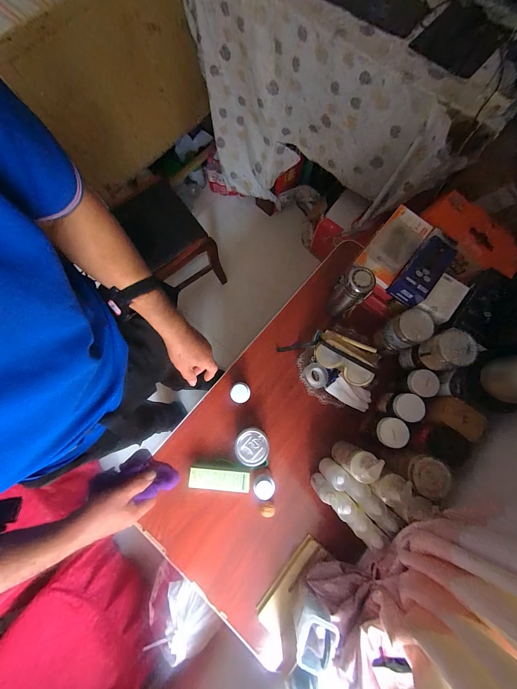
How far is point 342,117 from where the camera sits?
98.8cm

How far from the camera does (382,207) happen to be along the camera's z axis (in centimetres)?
108.9

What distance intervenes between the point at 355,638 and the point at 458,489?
33.4 cm

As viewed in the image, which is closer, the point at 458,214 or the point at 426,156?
the point at 426,156

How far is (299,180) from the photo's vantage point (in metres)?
1.488

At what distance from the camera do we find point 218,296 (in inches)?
67.57

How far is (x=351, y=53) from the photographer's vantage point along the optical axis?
0.805m

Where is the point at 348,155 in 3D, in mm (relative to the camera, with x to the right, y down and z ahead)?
(382, -804, 1080)

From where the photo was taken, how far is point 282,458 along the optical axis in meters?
0.689

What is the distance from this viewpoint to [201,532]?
2.168ft

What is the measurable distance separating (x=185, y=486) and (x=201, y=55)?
170.1 cm

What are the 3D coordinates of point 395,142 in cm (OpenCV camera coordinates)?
(50.0, -73.7, 92.9)

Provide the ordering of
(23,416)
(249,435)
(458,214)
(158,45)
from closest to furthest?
(23,416) → (249,435) → (458,214) → (158,45)

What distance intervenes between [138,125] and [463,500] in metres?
1.829

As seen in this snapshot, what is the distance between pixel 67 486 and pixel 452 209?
1.892 m

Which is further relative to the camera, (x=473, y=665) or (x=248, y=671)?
(x=248, y=671)

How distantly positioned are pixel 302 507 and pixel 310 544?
0.078 metres

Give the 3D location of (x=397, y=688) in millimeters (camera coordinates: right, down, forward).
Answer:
(233, 576, 440)

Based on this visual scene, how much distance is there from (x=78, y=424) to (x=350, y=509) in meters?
0.548

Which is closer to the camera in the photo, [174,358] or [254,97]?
[174,358]

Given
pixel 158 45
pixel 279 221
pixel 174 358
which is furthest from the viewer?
pixel 279 221

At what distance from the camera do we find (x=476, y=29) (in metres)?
0.821

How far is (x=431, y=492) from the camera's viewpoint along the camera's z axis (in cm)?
51.7
